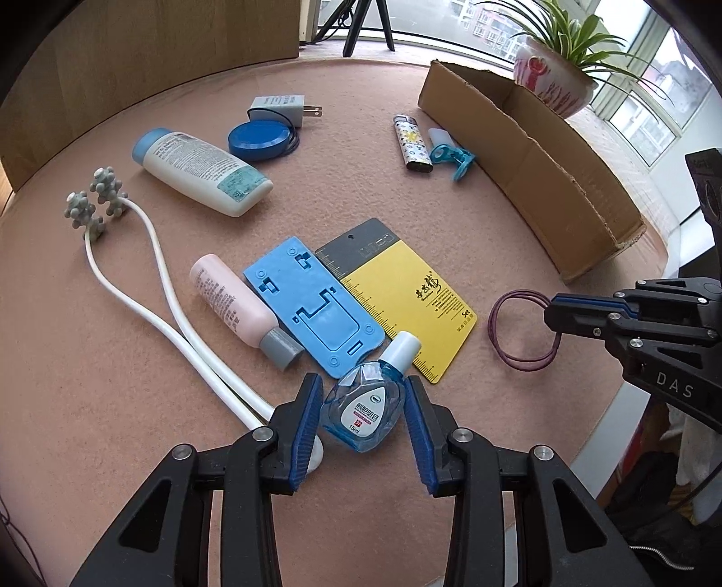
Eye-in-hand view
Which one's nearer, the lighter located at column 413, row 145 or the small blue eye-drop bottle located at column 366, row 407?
The small blue eye-drop bottle
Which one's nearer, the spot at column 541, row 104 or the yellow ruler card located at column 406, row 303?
The yellow ruler card located at column 406, row 303
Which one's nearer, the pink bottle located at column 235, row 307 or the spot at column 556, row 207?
The pink bottle located at column 235, row 307
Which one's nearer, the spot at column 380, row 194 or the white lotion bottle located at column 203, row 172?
The white lotion bottle located at column 203, row 172
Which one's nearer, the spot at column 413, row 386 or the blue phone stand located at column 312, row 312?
The spot at column 413, row 386
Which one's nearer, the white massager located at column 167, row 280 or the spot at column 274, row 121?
The white massager located at column 167, row 280
